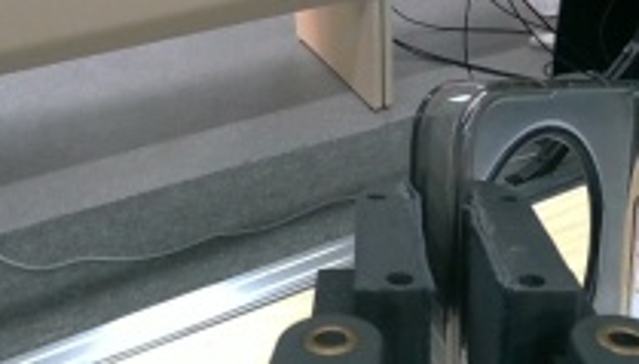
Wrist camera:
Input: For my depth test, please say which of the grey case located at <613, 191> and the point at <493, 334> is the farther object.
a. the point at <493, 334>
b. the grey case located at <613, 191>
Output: b.
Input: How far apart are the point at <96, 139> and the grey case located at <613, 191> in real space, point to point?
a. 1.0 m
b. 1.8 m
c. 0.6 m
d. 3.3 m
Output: b.
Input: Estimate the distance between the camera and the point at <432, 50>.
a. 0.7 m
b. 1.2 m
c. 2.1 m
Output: c.
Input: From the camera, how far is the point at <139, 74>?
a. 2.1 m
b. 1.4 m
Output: a.
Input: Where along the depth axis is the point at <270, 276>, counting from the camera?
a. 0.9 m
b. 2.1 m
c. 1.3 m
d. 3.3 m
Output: c.
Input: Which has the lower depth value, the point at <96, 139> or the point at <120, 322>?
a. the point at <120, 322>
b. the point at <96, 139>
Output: a.
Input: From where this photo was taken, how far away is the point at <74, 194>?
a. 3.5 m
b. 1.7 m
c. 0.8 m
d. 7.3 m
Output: b.
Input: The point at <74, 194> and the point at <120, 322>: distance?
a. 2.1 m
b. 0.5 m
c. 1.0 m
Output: b.
